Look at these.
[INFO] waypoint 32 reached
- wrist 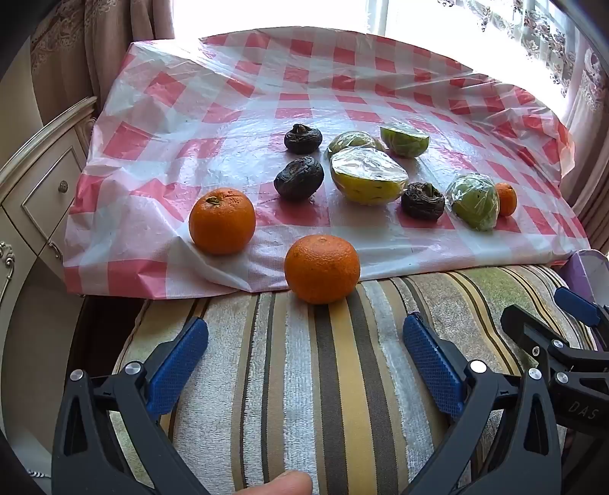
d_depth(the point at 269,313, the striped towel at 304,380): 3 centimeters.
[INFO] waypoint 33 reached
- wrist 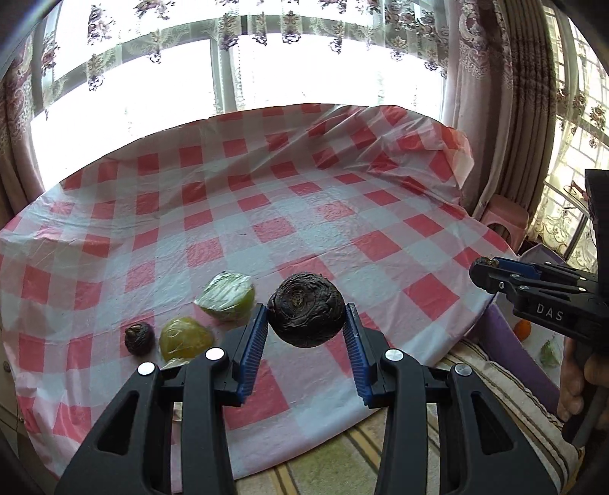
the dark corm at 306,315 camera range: 11 centimeters.
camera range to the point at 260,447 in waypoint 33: 14 centimeters.
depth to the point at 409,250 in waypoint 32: 16 centimeters.
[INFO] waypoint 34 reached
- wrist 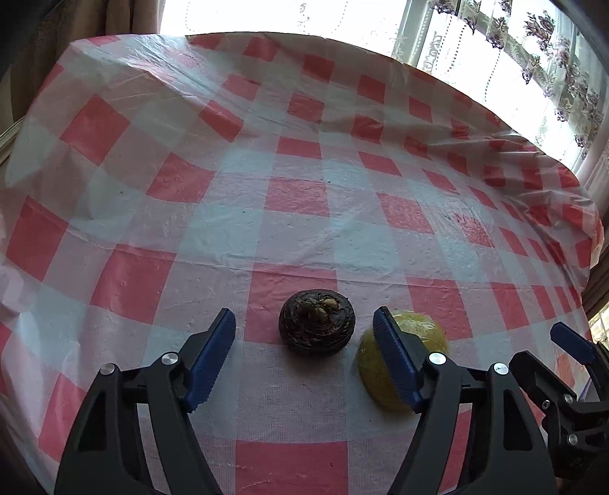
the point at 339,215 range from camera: 21 centimeters.
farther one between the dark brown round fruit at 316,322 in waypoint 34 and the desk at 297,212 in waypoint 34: The desk.
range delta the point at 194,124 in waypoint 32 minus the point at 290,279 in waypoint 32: 16 centimeters.
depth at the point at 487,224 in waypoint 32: 17 centimeters.
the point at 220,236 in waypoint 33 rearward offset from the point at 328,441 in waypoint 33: 22 centimeters.
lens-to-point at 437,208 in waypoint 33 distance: 41 centimeters.
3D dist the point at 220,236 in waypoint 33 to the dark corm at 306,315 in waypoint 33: 29 centimeters.
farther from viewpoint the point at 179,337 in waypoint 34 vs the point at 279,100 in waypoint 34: The point at 279,100 in waypoint 34.
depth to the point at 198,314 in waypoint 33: 24 centimeters.
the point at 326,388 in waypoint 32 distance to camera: 9 centimeters.
